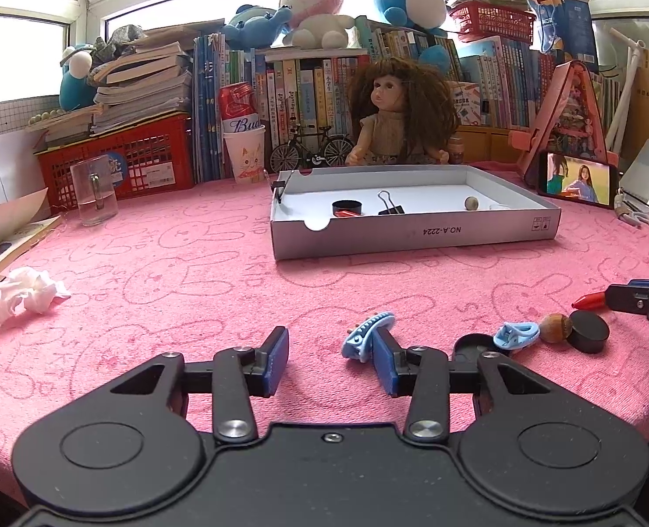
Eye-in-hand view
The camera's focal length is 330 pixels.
(1) Give me the depth of the surface at (278,134).
Solution: 62.0 centimetres
(2) Compute the depth of the surface at (151,168) in camera coordinates.
Solution: 56.2 centimetres
(3) How much distance separates the camera from the surface at (494,282)?
Solution: 23.2 centimetres
